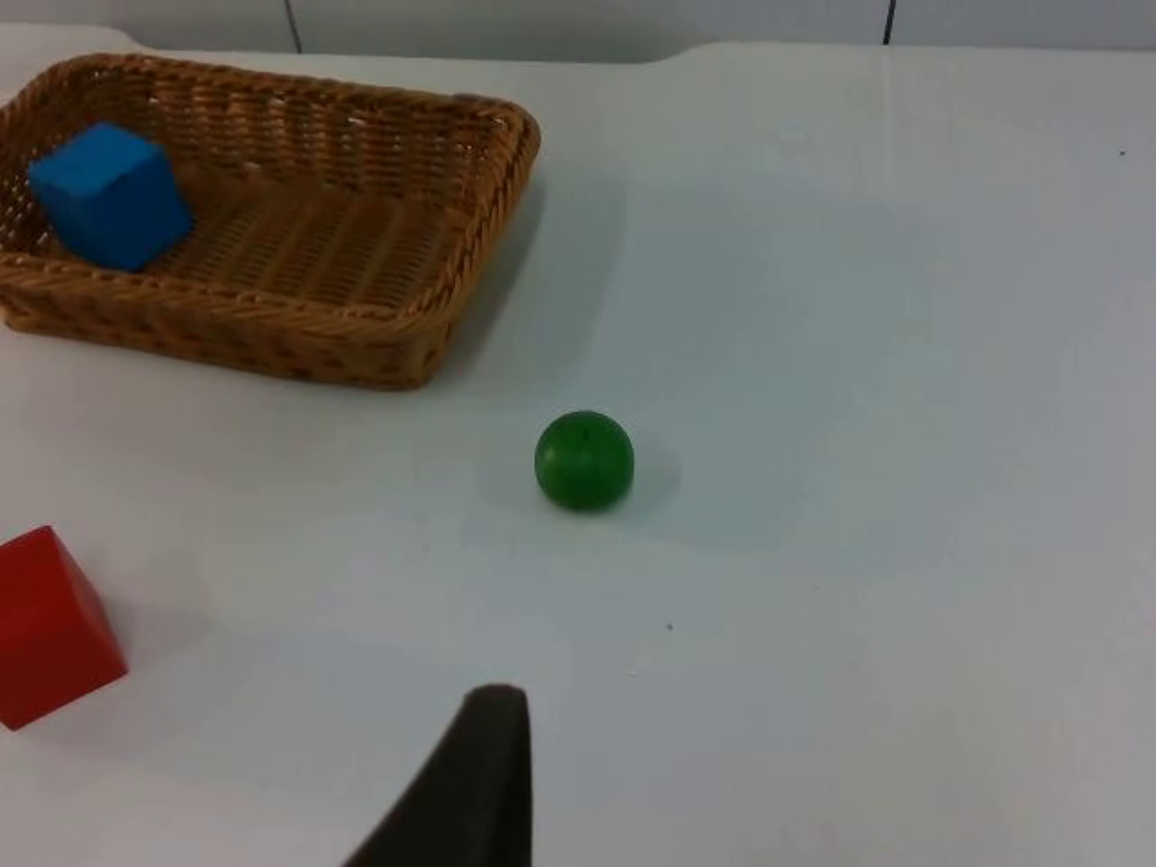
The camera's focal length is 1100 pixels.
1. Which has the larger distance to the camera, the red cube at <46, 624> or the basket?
The more distant is the basket.
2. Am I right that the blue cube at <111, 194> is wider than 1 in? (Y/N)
Y
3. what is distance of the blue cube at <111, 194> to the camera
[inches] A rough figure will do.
Depth: 22 in.
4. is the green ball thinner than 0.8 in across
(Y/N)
N
